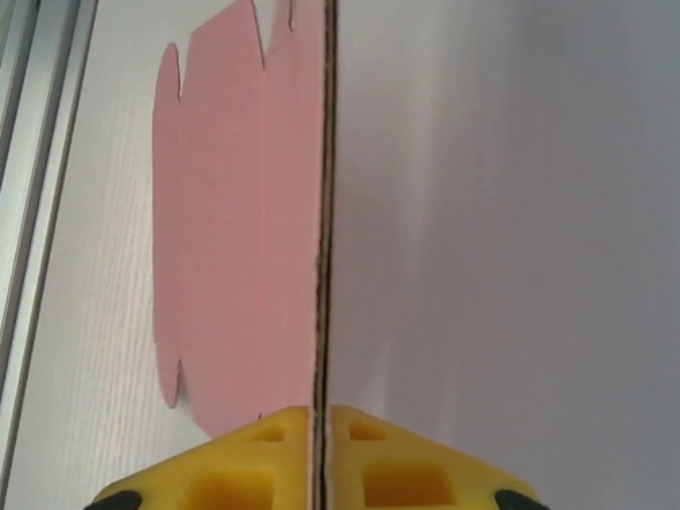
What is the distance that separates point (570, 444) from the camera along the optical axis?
1.064ft

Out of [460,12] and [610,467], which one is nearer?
[610,467]

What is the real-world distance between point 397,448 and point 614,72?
0.364 meters

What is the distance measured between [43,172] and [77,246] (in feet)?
0.203

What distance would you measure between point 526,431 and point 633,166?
0.182 meters

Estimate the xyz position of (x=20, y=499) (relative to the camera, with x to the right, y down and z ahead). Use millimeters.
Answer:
(-193, 148, 314)

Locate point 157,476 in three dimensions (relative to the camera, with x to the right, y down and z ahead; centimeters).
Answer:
(-2.4, 2.9, 6.8)

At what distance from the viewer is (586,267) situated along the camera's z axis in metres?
0.339

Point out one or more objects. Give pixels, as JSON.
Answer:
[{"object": "paper box", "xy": [230, 217]}]

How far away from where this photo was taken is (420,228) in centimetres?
34.1

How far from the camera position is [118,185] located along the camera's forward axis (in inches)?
13.49

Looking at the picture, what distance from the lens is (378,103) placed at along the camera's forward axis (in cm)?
35.2

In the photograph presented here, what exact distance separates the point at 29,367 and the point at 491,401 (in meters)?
0.292

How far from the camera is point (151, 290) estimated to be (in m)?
0.332

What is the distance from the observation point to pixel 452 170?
34.7 centimetres

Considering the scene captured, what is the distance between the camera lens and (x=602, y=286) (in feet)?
1.106
